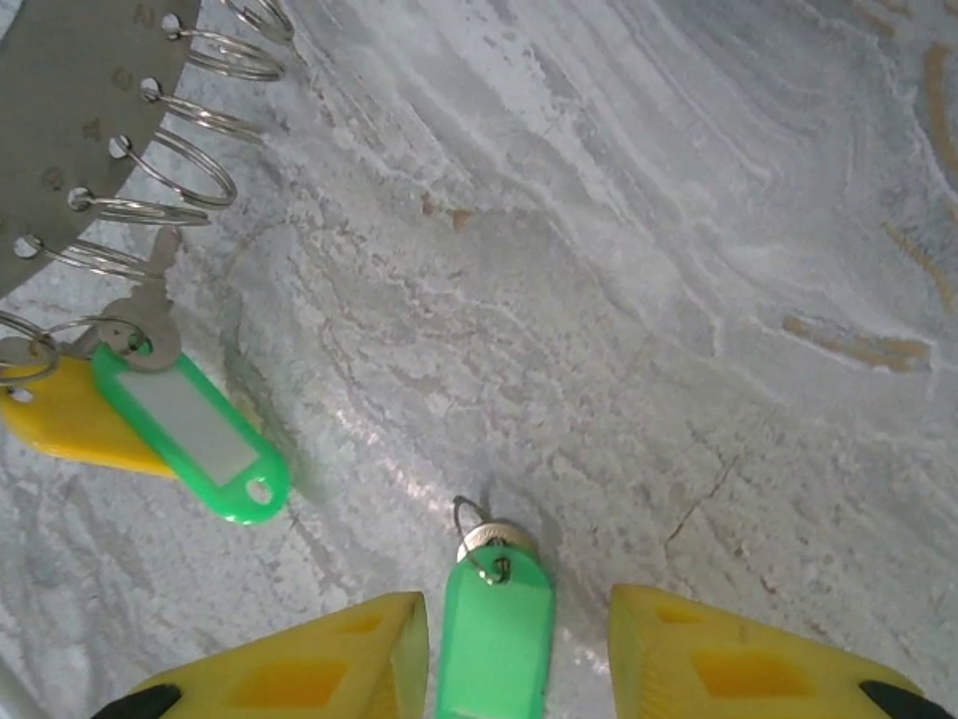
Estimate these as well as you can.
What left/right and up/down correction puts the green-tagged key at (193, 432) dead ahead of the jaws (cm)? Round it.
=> 6 cm left and 1 cm up should do it.
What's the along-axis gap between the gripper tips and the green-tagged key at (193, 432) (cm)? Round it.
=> Close to 4 cm.
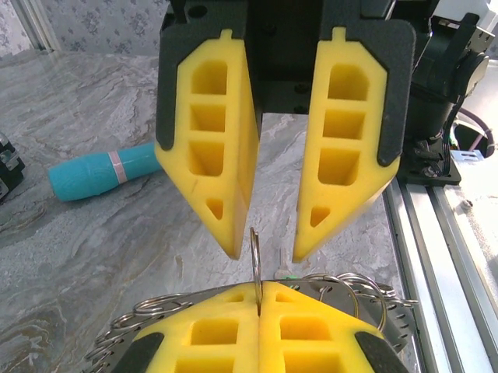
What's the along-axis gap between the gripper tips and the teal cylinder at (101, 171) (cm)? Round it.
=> Close to 22 cm.
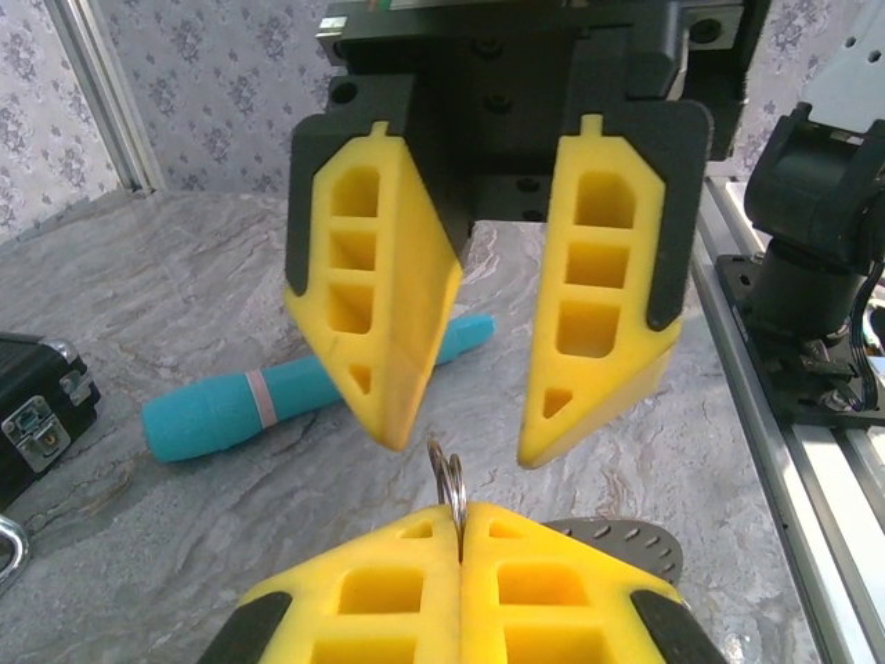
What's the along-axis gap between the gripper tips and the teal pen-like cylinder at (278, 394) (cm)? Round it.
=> Close to 21 cm.
